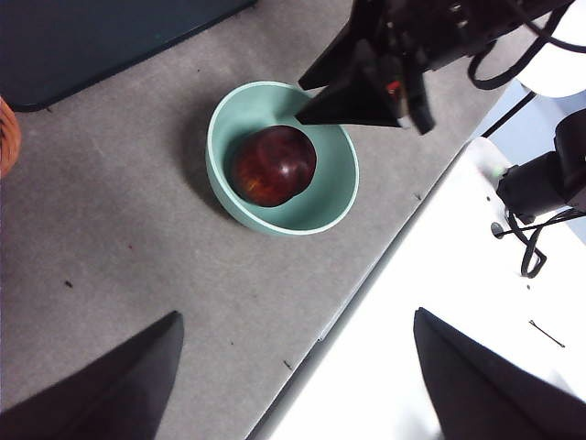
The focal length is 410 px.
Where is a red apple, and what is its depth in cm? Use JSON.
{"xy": [273, 162], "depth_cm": 28.9}
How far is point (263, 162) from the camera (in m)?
0.29
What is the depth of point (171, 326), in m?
0.11
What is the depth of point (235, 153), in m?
0.32
